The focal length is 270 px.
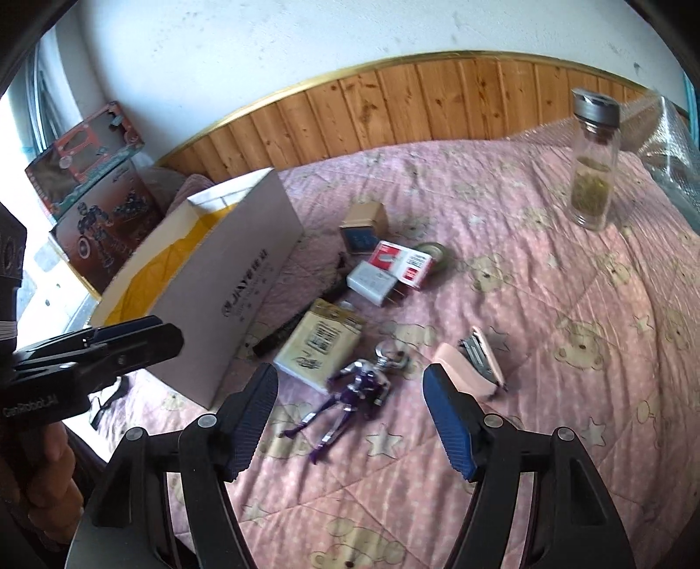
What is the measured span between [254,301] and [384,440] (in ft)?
0.73

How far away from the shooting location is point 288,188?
59.0cm

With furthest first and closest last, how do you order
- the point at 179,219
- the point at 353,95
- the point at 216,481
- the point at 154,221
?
the point at 154,221 → the point at 353,95 → the point at 179,219 → the point at 216,481

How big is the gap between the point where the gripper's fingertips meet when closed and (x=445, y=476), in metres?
0.11

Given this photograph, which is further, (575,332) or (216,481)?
(575,332)

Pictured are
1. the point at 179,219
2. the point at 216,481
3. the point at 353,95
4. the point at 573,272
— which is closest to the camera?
the point at 216,481

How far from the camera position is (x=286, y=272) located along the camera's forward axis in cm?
36.7

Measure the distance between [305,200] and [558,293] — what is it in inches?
18.20

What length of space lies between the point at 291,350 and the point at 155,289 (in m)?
0.33

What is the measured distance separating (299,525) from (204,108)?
954 mm

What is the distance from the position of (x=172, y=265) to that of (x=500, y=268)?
1.667ft

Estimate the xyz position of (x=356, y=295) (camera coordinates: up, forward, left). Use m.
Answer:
(0.002, 0.298, -0.007)

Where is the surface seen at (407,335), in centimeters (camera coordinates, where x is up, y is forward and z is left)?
(-3.6, 24.3, -5.3)

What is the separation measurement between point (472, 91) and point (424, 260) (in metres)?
0.48

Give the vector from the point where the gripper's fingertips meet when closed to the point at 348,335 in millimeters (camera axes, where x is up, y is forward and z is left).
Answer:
(2, 104, 2)

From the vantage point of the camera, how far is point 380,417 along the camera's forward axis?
0.654 ft

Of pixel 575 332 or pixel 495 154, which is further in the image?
pixel 495 154

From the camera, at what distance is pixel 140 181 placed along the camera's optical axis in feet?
2.40

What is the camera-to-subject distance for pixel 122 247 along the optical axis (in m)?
0.69

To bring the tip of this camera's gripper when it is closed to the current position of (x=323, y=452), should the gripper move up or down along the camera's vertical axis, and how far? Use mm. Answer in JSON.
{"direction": "down", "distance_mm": 89}

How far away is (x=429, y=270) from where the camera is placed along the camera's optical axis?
28.1 centimetres

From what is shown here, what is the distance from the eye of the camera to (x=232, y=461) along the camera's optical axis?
0.208 feet

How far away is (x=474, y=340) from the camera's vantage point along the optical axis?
21.1 centimetres

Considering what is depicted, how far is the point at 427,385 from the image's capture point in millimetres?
109

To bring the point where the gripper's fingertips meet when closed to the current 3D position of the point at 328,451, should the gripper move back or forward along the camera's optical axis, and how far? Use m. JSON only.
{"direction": "forward", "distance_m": 0.061}

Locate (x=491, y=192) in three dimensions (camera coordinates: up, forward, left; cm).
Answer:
(16.1, 35.5, -22.0)

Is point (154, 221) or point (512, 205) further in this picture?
point (154, 221)
